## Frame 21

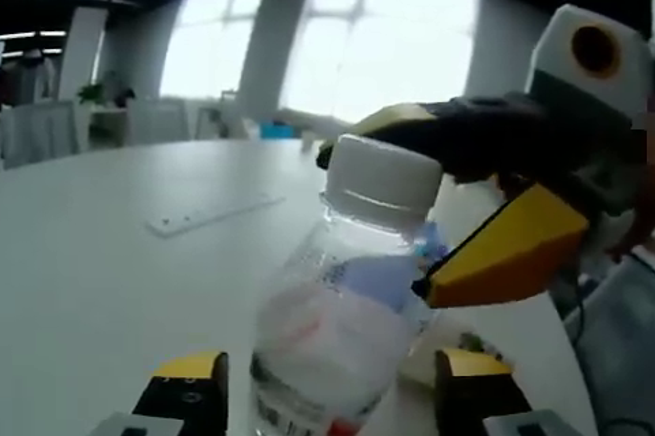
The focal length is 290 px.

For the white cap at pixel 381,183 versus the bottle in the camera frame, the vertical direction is up.
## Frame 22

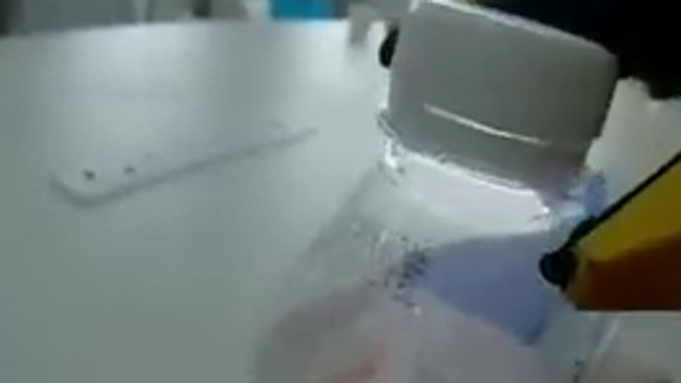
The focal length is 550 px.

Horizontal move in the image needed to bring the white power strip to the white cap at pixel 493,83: right.
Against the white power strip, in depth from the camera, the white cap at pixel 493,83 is closer.
